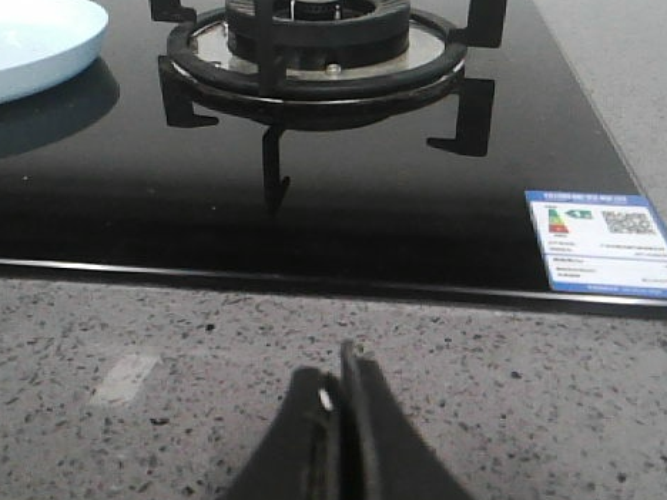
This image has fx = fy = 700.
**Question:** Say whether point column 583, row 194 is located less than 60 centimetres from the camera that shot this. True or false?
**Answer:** True

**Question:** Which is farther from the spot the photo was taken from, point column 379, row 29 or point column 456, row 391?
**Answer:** Point column 379, row 29

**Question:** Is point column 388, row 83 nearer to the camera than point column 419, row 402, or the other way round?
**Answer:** Point column 419, row 402

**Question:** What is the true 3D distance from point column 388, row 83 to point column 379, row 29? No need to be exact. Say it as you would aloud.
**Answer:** Four centimetres

